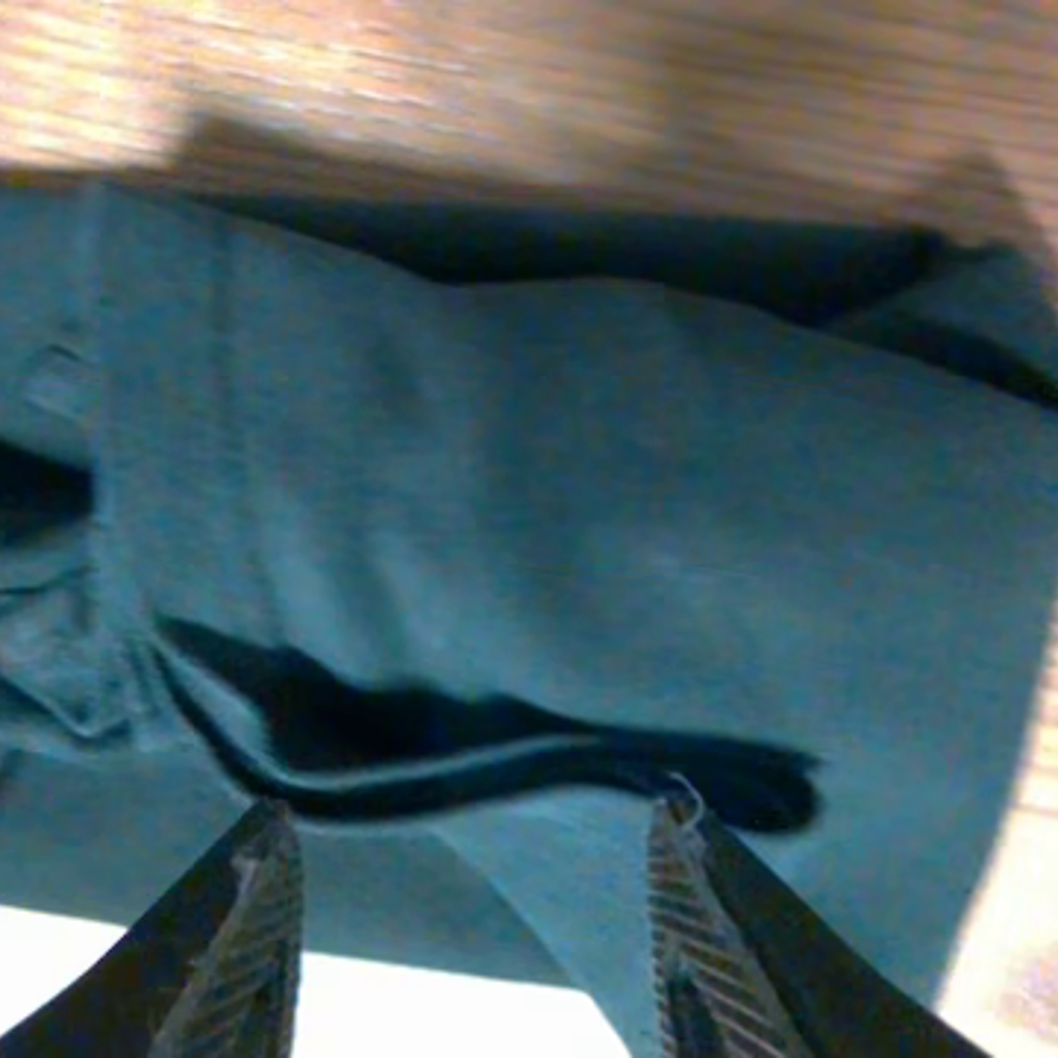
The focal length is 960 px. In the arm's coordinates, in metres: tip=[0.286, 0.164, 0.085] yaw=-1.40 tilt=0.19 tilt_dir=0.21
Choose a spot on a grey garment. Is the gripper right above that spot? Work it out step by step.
Grey garment: at (139, 489)
Spot straight below the gripper: (472, 654)
Gap right in the picture ≈ -0.050 m
Gap up in the picture ≈ 0.027 m
Picture right, in the arm's axes = (cos(yaw), sin(yaw)) = (cos(-1.40), sin(-1.40)) = (0.170, -0.985)
Picture up, in the arm's axes = (-sin(yaw), cos(yaw)) = (0.985, 0.170)
Move = gap right * picture right + gap up * picture up = -0.050 * (0.170, -0.985) + 0.027 * (0.985, 0.170) = (0.018, 0.054) m
New position = tip + move = (0.286, 0.164) + (0.018, 0.054) = (0.304, 0.218) m
Distance to move = sqrt(0.018^2 + 0.054^2) = 0.057 m
Lined up (within 0.02 m)? 0.057 >= 0.02, so no
